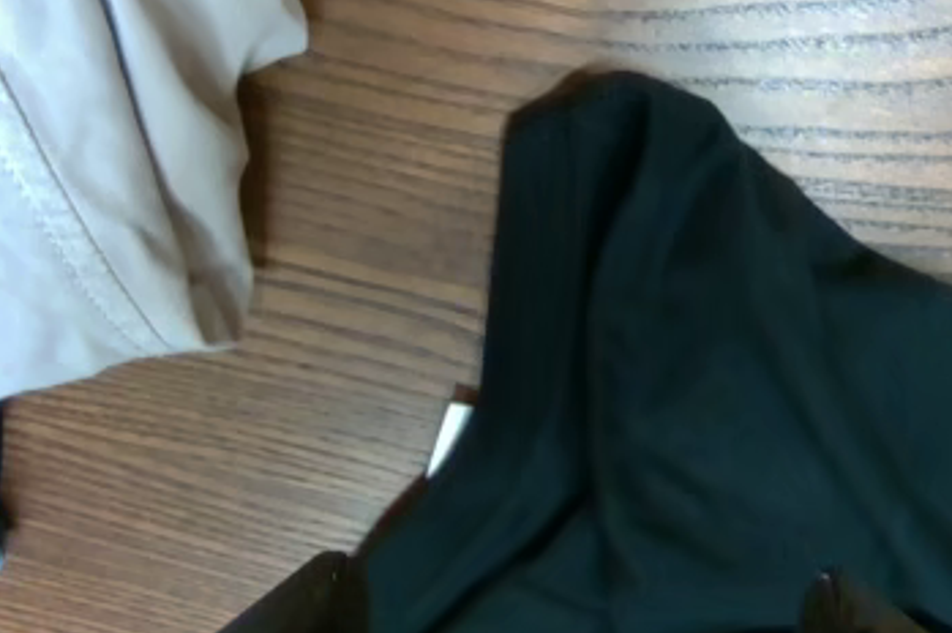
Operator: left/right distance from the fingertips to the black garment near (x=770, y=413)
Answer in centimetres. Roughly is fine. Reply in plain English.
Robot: To line the gripper up with the black garment near (x=770, y=413), it needs to move 5 cm right.
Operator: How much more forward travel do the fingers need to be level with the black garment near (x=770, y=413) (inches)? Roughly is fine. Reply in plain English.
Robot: The black garment near (x=770, y=413) lies ahead of the gripper tips, along the gripper axis, by 5 in.
